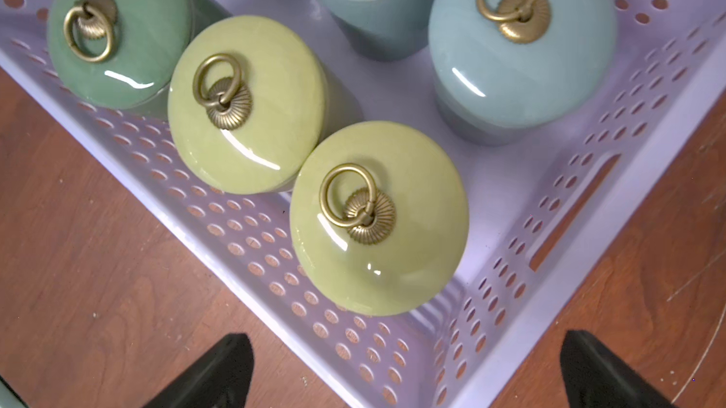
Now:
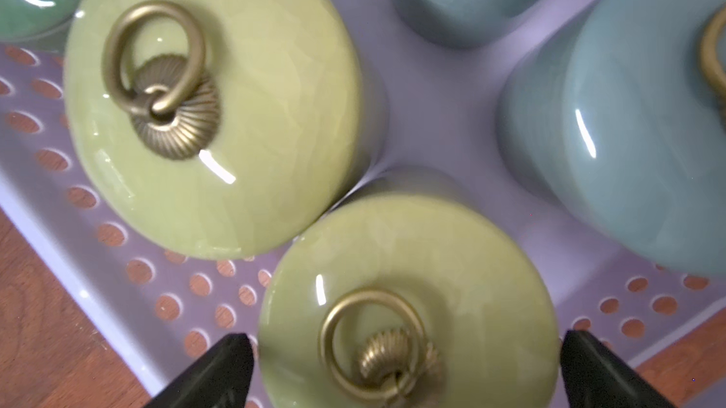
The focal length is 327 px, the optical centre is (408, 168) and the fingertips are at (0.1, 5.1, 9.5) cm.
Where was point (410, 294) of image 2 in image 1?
[366, 165]
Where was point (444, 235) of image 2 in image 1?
[378, 135]
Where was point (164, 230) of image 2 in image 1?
[229, 174]
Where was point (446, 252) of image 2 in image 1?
[382, 143]
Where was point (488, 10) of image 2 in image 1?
[398, 26]
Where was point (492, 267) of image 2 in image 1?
[409, 146]
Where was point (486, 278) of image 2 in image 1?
[407, 152]
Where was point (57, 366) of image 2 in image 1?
[154, 372]
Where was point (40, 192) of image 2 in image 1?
[156, 188]
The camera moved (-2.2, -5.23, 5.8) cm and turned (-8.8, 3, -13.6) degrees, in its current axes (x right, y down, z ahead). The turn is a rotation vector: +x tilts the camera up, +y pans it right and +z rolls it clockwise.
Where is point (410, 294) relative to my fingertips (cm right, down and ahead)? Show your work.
Same point in image 1: (366, 165)
Lens distortion: small
Corrected for the turn = (366, 165) rotated by (8.8, -3, 13.6) degrees = (356, 102)
Disparity in y = 102 - 294 = -192 px
Pixels from centre = 102 - 168 = -66 px
Depth = (focal length · move down - pixels from centre · move ahead) / disparity = (327 · (-5.23) - (-66) · 5.8) / (-192) = (-1710.21 - (-382.8)) / (-192) = -1327.41 / (-192) = 6.9 cm
Right of the camera ≈ 0.0 cm
Down from the camera ≈ 2.5 cm
Offset = (right, down, depth) - fingertips = (0.0, 2.5, 6.9) - (0.1, 5.1, 9.5) = (-0.1, -2.6, -2.6) cm
Between the fingers? no
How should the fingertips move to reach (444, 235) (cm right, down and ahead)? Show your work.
Same point in image 1: (378, 135)
Lens distortion: small
Corrected for the turn = (378, 135) rotated by (8.8, -3, 13.6) degrees = (375, 75)
Disparity in y = 75 - 235 = -160 px
Pixels from centre = 75 - 168 = -93 px
Depth = (focal length · move down - pixels from centre · move ahead) / disparity = (327 · (-5.23) - (-93) · 5.8) / (-160) = (-1710.21 - (-539.4)) / (-160) = -1170.81 / (-160) = 7.3 cm
Right of the camera = (x - centre x) · depth / focal length = (444 - 408) · 7.3 / 327 = 0.8 cm
Down from the camera = (y - centre y) · depth / focal length = (235 - 168) · 7.3 / 327 = 1.5 cm
Offset = (right, down, depth) - fingertips = (0.8, 1.5, 7.3) - (0.1, 5.1, 9.5) = (0.7, -3.6, -2.2) cm
Between the fingers? no
